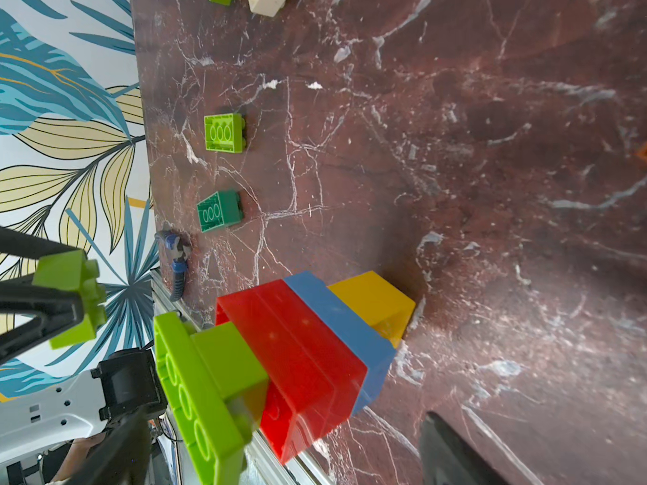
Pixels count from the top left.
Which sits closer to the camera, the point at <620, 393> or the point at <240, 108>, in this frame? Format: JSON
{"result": "point at <620, 393>"}
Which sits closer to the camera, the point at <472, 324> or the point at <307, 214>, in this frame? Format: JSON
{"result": "point at <472, 324>"}
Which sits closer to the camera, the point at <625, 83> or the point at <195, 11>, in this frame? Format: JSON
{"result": "point at <625, 83>"}
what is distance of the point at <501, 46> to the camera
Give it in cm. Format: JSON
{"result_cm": 13.9}
